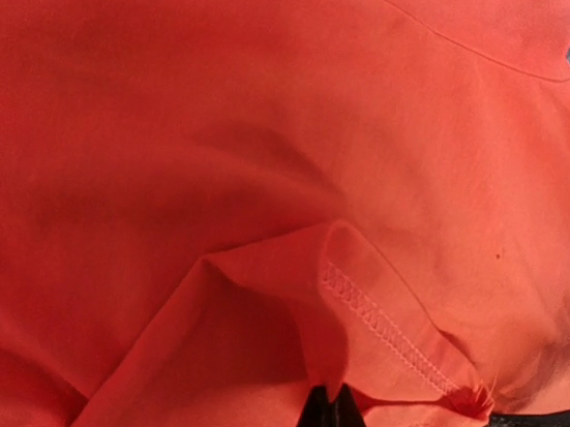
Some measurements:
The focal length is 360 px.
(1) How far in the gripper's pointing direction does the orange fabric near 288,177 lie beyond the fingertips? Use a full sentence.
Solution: Along the gripper's pointing direction, the orange fabric near 288,177 lies ahead of the fingertips by 0.022m.
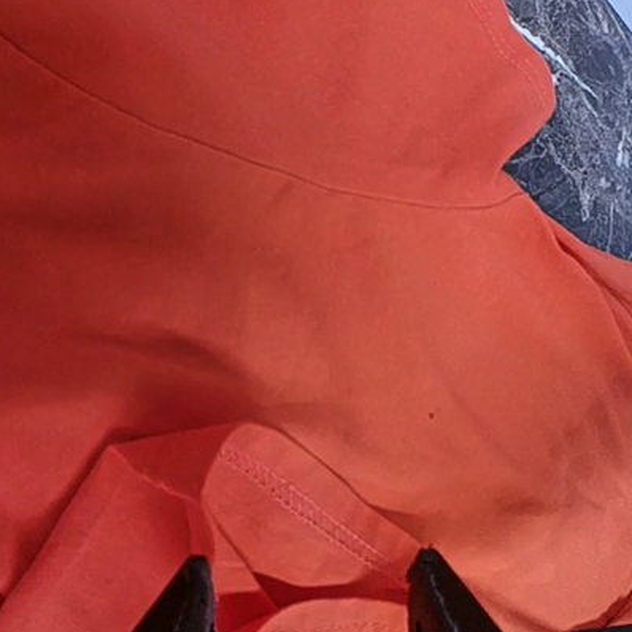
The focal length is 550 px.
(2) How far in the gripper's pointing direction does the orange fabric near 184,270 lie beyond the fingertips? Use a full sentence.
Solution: Along the gripper's pointing direction, the orange fabric near 184,270 lies ahead of the fingertips by 0.066m.
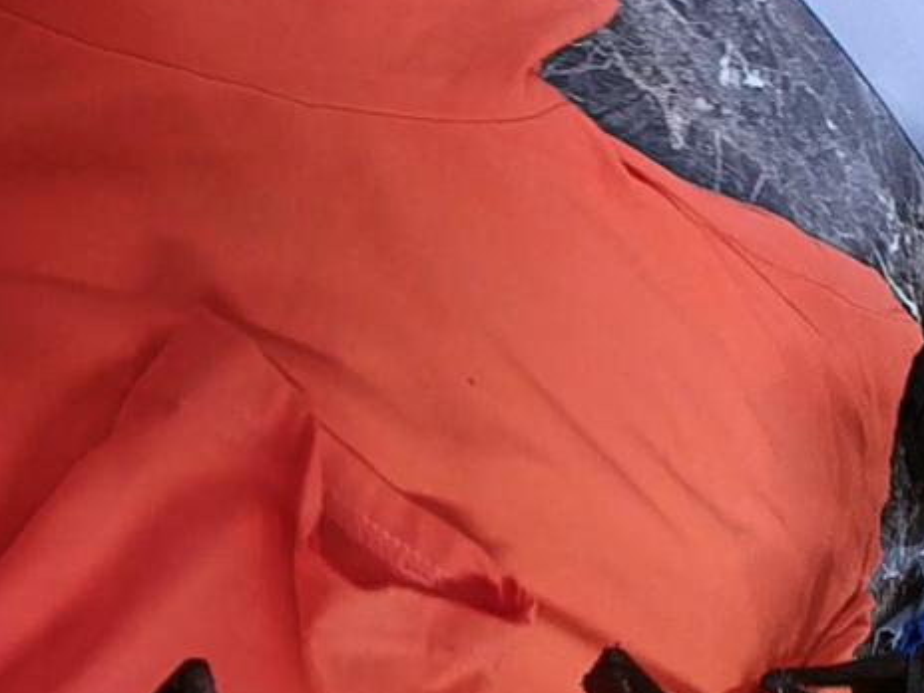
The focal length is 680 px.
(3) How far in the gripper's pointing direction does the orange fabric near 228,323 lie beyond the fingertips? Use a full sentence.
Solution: Along the gripper's pointing direction, the orange fabric near 228,323 lies ahead of the fingertips by 0.082m.
